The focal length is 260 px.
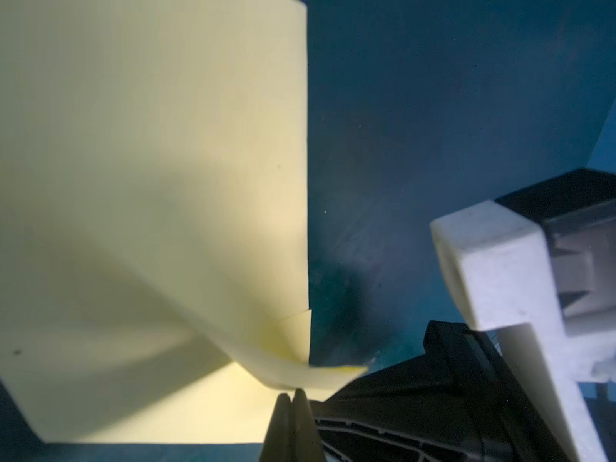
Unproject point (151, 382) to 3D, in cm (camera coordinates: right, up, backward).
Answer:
(-5.6, -5.0, -8.6)

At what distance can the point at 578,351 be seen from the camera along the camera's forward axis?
69mm

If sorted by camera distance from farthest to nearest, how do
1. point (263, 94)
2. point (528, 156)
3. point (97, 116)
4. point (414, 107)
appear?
point (528, 156) > point (414, 107) > point (263, 94) > point (97, 116)

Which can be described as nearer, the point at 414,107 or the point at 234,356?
the point at 234,356

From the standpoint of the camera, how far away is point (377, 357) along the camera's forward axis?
19.1cm

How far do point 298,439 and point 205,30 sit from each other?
0.106 metres

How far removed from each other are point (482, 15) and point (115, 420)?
0.801ft

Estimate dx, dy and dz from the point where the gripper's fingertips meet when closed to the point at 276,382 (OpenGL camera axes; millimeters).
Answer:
(-8, -12, -27)

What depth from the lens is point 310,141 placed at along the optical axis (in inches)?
3.97

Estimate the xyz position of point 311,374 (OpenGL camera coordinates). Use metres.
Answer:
(0.002, -0.073, -0.137)

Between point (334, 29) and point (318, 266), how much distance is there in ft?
0.288

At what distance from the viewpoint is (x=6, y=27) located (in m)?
0.050

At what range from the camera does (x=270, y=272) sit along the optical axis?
10.6cm

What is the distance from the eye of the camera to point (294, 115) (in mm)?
93

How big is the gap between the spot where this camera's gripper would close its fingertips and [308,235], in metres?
0.058

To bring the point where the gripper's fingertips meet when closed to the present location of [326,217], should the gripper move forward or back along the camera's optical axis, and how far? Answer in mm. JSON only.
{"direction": "forward", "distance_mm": 27}

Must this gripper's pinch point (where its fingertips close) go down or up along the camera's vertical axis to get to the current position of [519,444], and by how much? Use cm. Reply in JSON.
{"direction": "down", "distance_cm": 1.9}

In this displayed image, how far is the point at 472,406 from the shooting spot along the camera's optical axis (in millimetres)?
107

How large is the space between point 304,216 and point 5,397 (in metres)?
0.104

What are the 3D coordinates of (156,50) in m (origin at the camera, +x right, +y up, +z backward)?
(-0.039, 0.043, -0.065)

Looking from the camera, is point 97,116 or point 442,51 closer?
point 97,116

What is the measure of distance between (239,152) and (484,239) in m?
0.073

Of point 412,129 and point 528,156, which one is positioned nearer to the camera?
point 412,129

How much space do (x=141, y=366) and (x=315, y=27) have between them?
0.401 feet

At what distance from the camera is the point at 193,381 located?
0.097 metres

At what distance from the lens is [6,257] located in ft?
0.190

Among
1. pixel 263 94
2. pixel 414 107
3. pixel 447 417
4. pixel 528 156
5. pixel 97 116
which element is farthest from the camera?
pixel 528 156
